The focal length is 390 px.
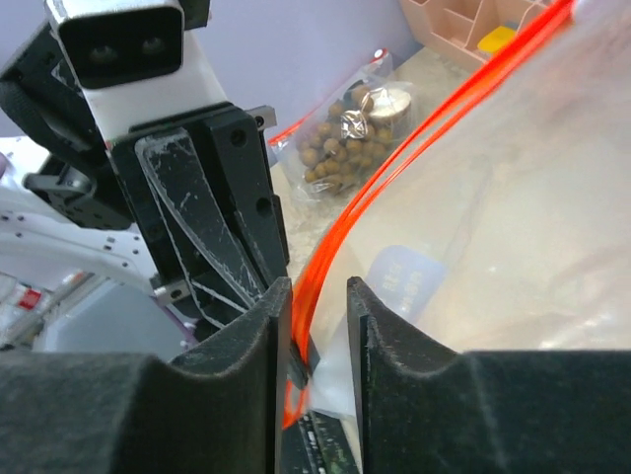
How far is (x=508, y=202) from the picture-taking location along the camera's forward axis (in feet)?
1.437

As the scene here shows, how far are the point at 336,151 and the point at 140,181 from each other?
385 mm

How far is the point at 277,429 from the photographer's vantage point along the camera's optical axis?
0.101 metres

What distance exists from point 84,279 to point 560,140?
0.971m

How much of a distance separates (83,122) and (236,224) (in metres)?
0.109

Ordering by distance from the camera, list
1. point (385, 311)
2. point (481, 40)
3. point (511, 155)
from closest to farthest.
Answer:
point (385, 311) < point (511, 155) < point (481, 40)

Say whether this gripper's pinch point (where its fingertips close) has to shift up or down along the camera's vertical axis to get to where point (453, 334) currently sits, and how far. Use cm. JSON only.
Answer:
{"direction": "down", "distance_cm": 7.9}

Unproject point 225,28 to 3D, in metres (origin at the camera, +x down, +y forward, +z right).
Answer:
(-0.325, 0.583, -0.147)

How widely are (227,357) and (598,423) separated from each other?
0.192 ft

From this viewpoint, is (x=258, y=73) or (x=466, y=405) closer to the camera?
(x=466, y=405)

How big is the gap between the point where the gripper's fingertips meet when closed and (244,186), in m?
0.058

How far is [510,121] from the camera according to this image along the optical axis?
489 mm

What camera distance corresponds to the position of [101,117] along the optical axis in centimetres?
15.6

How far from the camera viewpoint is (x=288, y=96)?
2.258 feet

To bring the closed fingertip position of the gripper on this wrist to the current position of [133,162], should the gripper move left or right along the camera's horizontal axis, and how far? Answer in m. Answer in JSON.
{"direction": "left", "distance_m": 0.078}

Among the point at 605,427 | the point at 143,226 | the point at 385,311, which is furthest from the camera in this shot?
the point at 143,226

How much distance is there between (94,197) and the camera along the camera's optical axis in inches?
10.27

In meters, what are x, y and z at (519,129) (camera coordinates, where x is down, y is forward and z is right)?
(-0.140, 0.477, 0.245)

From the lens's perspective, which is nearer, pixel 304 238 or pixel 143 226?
pixel 143 226

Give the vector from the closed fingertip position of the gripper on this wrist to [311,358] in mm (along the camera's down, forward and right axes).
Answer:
(35, 20, -4)

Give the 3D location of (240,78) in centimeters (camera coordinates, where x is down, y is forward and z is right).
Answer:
(-27.1, 64.0, -13.6)

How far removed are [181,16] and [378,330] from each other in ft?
0.437

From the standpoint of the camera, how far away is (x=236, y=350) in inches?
3.09

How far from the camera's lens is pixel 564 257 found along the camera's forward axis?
379mm

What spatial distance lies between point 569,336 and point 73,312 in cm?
93.1

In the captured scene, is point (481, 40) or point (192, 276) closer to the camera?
point (192, 276)

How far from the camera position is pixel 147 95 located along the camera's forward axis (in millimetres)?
161
